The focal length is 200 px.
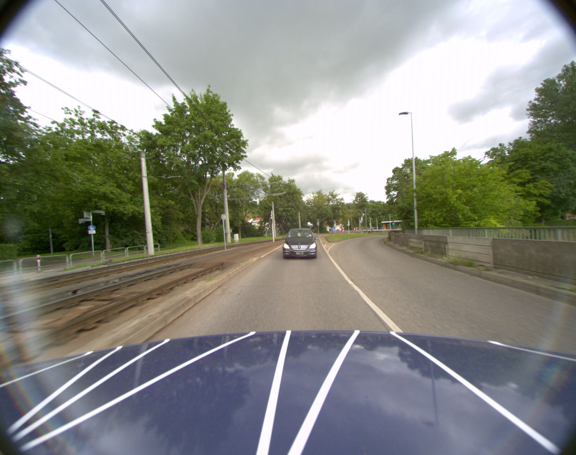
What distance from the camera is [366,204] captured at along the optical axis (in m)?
75.7

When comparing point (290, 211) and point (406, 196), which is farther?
point (290, 211)

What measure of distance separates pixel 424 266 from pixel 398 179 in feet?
67.3

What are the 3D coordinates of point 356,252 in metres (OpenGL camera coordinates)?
(4.84, -1.67, -14.61)

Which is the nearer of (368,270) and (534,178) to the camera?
(368,270)

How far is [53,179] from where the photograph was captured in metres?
13.2

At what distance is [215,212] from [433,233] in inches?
1201

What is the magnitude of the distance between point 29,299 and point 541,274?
13.1 metres

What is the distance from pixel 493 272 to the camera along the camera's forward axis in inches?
230

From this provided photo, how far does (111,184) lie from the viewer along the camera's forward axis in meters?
17.3

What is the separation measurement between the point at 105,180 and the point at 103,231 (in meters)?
5.21

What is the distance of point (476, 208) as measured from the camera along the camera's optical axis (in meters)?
13.0

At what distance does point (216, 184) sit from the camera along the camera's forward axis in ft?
114

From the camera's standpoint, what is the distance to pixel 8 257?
10.5 m

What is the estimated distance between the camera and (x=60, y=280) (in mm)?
7737

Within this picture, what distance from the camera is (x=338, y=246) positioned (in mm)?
19680

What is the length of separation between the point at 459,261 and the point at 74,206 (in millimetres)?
26785

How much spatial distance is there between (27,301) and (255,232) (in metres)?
42.1

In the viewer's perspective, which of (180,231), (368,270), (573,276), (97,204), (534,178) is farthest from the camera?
(534,178)

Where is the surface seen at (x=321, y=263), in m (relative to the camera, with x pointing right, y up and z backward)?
(1.64, -1.71, -10.35)

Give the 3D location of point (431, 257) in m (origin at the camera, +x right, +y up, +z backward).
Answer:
(6.17, -1.19, -8.77)

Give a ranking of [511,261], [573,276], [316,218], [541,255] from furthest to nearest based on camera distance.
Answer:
[316,218] → [511,261] → [541,255] → [573,276]
